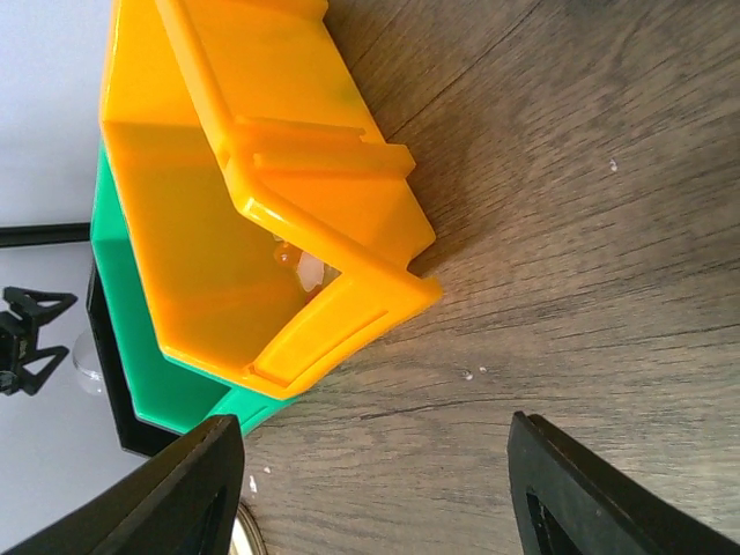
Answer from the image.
Input: Suppose a sheet of paper hides the photo's left half. Would most of the orange bin at [243, 138] be hidden?
Output: Yes
Input: For a grab at the centre of this view, which way would the grab be too far relative to the orange bin at [243, 138], left or right?
Output: Right
